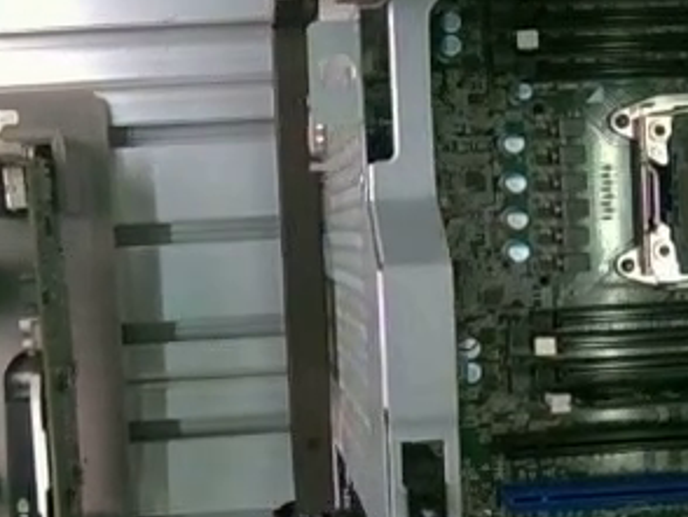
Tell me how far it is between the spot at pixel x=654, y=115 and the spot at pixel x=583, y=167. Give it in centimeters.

The spot at pixel x=654, y=115 and the spot at pixel x=583, y=167 are 3.4 cm apart.

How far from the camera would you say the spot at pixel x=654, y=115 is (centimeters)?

The spot at pixel x=654, y=115 lies at roughly 36.3 cm from the camera.

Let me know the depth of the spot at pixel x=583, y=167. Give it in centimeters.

The distance from the camera to the spot at pixel x=583, y=167 is 36.1 cm.

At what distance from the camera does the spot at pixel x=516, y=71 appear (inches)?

Measured from the camera, the spot at pixel x=516, y=71 is 13.8 in away.

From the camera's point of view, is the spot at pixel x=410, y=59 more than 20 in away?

no

